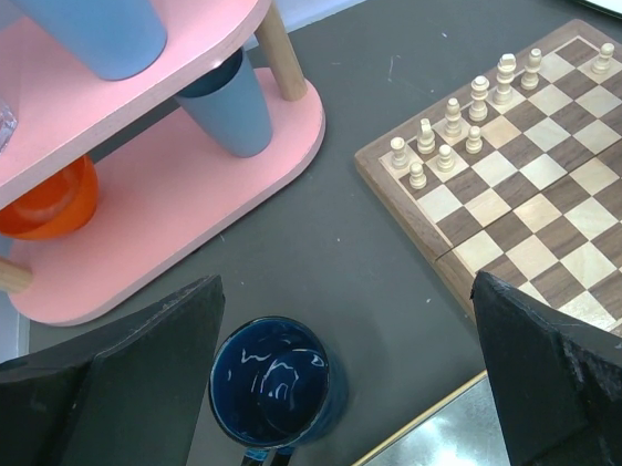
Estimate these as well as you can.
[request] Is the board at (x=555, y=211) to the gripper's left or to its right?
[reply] Right.
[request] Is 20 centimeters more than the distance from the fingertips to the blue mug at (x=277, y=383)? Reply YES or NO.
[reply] NO.
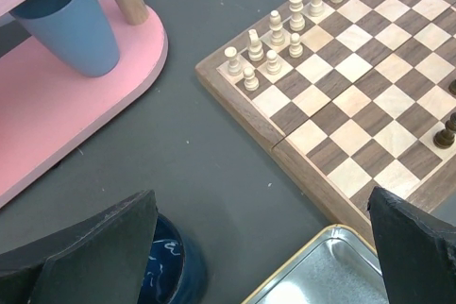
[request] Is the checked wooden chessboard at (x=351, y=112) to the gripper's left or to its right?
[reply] Right.
